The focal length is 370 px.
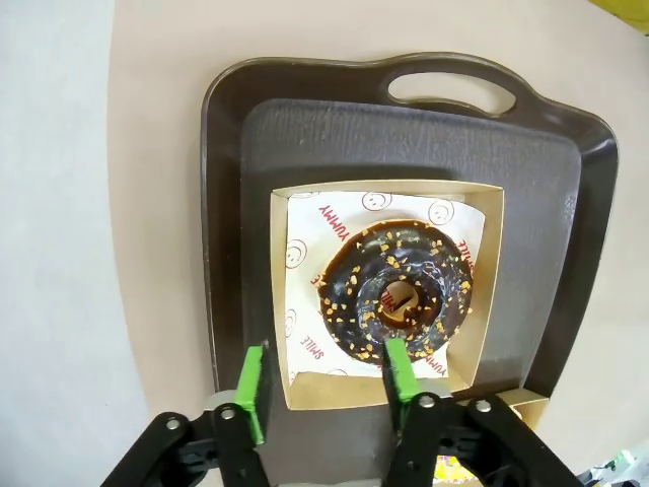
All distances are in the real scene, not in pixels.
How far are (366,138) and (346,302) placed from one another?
3.86 inches

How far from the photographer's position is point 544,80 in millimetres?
212

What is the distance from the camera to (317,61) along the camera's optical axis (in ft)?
0.586

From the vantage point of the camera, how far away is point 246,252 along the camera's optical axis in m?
0.229

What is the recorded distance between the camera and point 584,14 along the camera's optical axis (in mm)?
195

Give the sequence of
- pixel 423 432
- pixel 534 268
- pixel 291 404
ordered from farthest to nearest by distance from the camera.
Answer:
pixel 534 268 → pixel 291 404 → pixel 423 432

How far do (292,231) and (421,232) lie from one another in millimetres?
75

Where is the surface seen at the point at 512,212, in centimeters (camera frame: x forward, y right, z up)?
(23.7, 13.5, 2.6)

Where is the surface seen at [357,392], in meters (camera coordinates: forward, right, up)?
(0.241, 0.023, -0.100)

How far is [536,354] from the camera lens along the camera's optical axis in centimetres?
28.2

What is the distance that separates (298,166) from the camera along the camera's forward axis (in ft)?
0.705

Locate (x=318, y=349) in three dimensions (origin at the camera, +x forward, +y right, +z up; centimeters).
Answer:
(24.2, -0.3, -6.8)

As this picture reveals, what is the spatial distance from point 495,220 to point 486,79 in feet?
0.277

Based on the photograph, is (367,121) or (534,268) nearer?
(367,121)

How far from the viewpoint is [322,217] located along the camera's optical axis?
21.8 centimetres

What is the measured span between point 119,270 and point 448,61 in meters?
0.246

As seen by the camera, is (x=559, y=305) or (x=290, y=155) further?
(x=559, y=305)

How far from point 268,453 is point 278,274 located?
0.601ft

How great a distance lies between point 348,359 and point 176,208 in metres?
0.152

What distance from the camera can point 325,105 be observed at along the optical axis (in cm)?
20.5

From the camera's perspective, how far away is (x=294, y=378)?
0.790 feet

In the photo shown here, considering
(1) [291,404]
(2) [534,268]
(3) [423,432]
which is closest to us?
(3) [423,432]
